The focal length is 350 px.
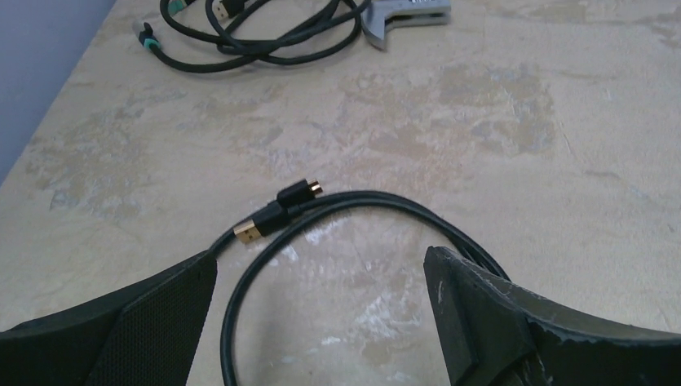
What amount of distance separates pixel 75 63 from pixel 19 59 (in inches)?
1.76

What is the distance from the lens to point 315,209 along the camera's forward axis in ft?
0.683

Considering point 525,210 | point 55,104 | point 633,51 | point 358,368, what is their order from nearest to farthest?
point 358,368 < point 525,210 < point 633,51 < point 55,104

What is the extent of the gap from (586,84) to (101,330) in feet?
0.933

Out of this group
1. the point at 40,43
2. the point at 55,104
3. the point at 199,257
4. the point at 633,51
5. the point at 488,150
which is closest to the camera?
the point at 199,257

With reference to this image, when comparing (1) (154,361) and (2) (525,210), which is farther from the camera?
(2) (525,210)

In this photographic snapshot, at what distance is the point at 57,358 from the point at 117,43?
0.361 m

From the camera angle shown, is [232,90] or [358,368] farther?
[232,90]

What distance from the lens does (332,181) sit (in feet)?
0.719

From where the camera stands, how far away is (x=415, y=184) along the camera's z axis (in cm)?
21.0

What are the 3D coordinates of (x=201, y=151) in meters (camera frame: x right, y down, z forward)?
(-0.098, -0.029, 0.248)

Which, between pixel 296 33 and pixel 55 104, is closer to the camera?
pixel 296 33

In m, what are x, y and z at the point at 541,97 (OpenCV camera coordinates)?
(0.134, -0.063, 0.230)

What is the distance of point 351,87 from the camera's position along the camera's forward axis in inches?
10.18

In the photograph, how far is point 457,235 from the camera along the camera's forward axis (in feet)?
0.604

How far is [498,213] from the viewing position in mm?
193

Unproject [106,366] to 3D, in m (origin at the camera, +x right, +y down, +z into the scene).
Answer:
(-0.050, 0.037, 0.074)

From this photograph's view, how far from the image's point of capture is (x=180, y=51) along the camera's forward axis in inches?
12.23

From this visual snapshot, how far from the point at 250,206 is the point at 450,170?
0.409 ft

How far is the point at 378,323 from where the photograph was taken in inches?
6.81

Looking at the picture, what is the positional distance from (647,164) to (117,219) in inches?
12.75

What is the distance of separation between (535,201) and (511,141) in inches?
1.70

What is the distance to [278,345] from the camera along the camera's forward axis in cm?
17.4
